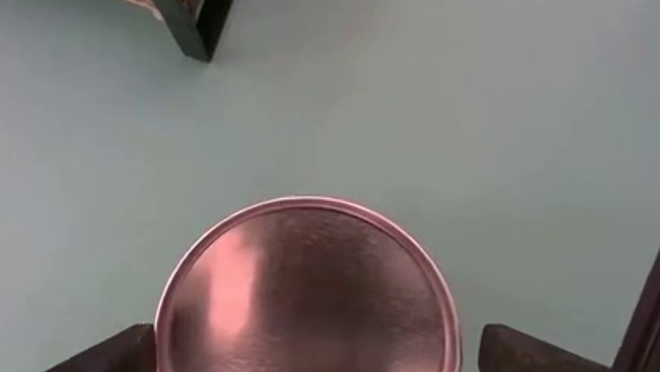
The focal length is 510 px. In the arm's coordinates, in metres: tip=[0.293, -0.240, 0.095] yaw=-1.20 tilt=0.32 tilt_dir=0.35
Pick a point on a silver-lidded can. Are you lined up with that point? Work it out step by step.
Silver-lidded can: pixel (308, 338)
Spot straight below the gripper: (321, 345)
Gap right in the image ~ -0.003 m
Gap up in the image ~ 0.002 m
Image right, in the arm's axes = (cos(yaw), sin(yaw)) = (cos(-1.20), sin(-1.20)) = (0.362, -0.932)
Image up, in the arm's axes = (-sin(yaw), cos(yaw)) = (0.932, 0.362)
Move = gap right * image right + gap up * image up = -0.003 * (0.362, -0.932) + 0.002 * (0.932, 0.362) = (0.001, 0.004) m
Target = tip + move = (0.293, -0.240) + (0.001, 0.004) = (0.294, -0.236) m
Distance to move = sqrt(0.001**2 + 0.004**2) = 0.004 m
Lined up (within 0.02 m)? 0.004 < 0.02, so yes
